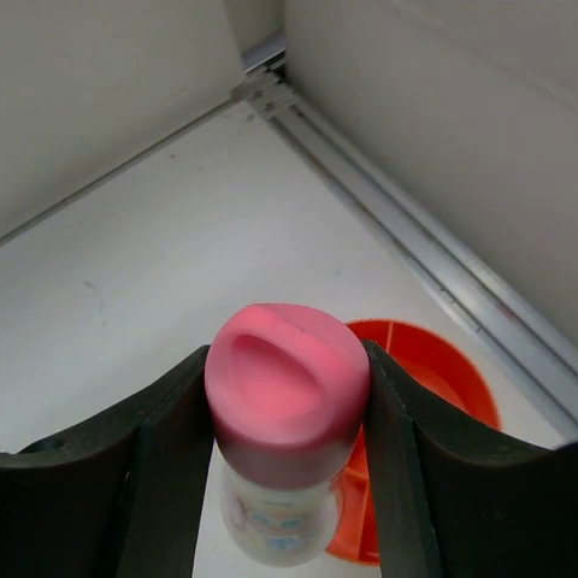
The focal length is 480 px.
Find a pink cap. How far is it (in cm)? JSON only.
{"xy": [287, 366], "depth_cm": 11.9}
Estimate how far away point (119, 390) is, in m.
0.429
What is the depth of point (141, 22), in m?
0.473
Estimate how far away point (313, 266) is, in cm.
45.6
